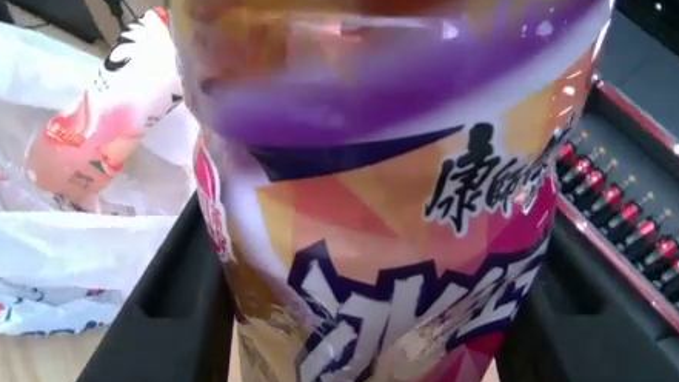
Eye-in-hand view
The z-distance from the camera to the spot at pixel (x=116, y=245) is 31.4 cm.
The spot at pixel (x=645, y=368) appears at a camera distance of 7.1 cm.
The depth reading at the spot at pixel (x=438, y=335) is 7.8 cm.
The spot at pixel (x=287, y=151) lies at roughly 6.1 cm from the camera.
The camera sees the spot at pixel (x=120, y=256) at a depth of 32.1 cm.
